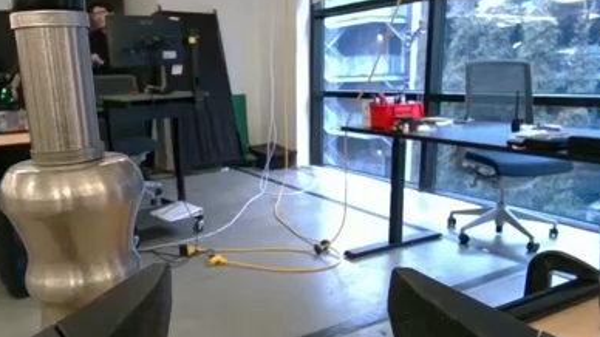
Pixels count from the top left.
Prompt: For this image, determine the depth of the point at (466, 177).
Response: 4.06 m

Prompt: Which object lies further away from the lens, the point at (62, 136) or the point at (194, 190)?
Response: The point at (194, 190)

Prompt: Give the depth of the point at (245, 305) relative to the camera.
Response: 2.39 m

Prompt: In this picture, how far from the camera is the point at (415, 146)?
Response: 4.40 m

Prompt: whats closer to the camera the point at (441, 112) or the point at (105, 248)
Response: The point at (105, 248)

